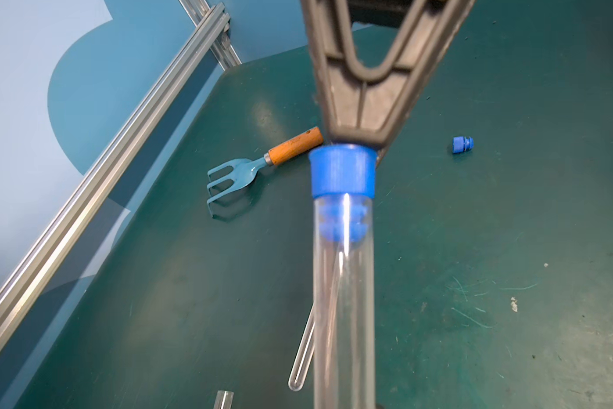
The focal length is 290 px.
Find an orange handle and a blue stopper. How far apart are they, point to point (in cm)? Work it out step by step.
Orange handle: pixel (301, 140), depth ~ 40.7 cm
Blue stopper: pixel (342, 162), depth ~ 7.1 cm
Offset across the image ~ 13.0 cm
Depth offset = 40.7 - 7.1 = 33.6 cm
Straight-line distance = sqrt(offset across the image**2 + depth offset**2) = sqrt(13.0**2 + 33.6**2) = 36.0 cm
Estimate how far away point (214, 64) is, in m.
0.64
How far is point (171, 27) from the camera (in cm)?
55.9
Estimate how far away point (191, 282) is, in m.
0.37
